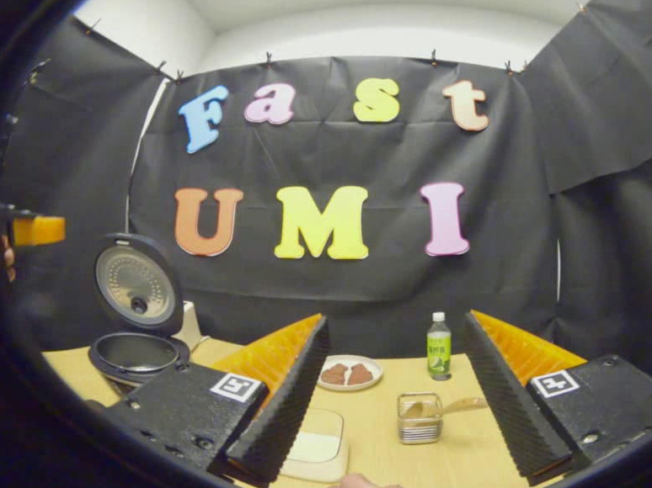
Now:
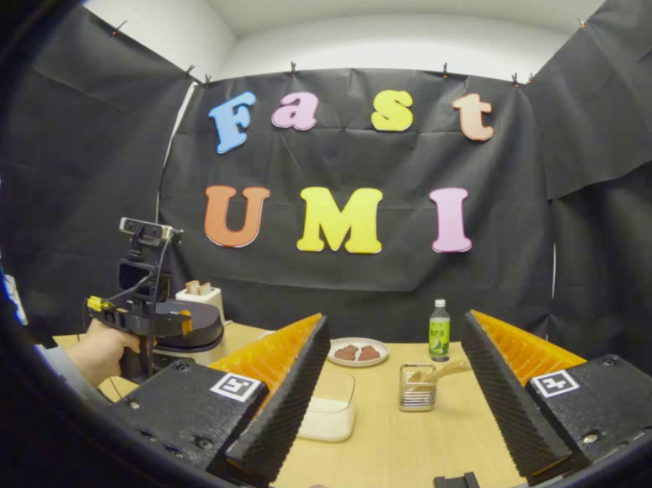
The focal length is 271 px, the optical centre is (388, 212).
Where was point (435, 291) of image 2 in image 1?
[430, 299]
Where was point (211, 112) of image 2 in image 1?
[181, 109]
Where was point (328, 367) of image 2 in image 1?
[315, 392]
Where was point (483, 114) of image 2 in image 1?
[477, 102]
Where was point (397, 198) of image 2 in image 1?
[384, 197]
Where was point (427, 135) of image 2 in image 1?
[416, 125]
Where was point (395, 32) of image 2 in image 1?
[379, 22]
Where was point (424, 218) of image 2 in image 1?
[414, 218]
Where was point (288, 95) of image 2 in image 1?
[263, 87]
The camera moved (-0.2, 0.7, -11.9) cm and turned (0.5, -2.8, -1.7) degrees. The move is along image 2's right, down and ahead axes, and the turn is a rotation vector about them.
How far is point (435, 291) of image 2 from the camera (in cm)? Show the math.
Match in image 1: (430, 299)
Lens distortion: too large to triangulate
Depth by eye ≈ 101.8 cm
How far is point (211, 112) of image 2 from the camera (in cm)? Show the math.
Match in image 1: (181, 109)
Lens distortion: too large to triangulate
Depth by eye ≈ 106.7 cm
